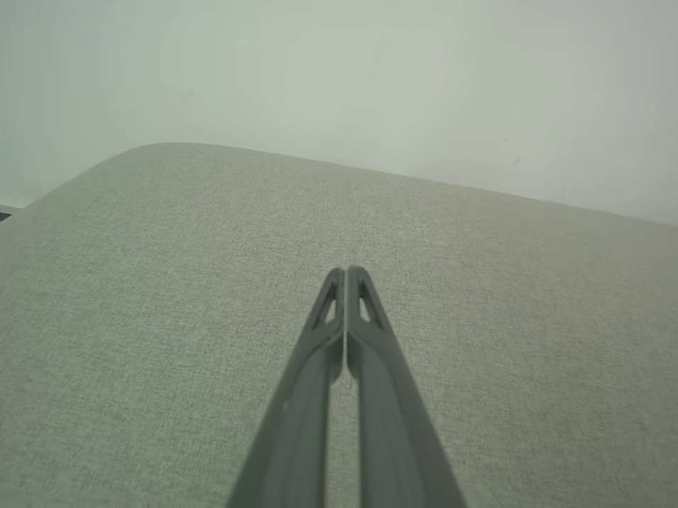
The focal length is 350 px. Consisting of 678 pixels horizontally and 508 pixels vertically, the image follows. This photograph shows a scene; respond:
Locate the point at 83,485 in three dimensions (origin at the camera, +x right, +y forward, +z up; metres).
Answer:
(-0.115, 0.144, -0.104)

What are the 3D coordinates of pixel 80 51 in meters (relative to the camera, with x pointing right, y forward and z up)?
(-0.441, 0.573, 0.345)

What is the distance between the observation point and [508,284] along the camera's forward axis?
279 millimetres

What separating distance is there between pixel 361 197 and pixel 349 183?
0.04m

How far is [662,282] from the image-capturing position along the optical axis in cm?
31.9

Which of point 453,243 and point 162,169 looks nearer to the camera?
point 453,243

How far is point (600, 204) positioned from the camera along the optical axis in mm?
631

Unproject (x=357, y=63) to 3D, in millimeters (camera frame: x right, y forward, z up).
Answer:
(28, 549, 302)

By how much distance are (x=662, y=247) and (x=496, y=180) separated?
0.941 feet

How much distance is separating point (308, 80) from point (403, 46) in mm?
156

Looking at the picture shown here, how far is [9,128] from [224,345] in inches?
31.26

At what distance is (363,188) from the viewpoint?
0.40m

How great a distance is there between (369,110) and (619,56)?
1.277ft

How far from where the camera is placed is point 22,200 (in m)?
0.74

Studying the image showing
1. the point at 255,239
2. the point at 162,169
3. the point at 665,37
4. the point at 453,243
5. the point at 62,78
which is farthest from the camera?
the point at 62,78

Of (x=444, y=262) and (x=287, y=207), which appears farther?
(x=287, y=207)

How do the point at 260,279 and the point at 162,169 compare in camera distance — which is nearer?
the point at 260,279

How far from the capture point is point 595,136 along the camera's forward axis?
1.877ft

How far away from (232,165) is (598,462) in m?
0.43

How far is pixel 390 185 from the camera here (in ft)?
1.39

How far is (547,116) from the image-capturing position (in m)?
0.56

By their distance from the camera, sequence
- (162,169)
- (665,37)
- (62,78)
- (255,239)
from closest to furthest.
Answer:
(255,239) < (162,169) < (665,37) < (62,78)

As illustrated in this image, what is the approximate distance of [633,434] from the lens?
7.54 inches
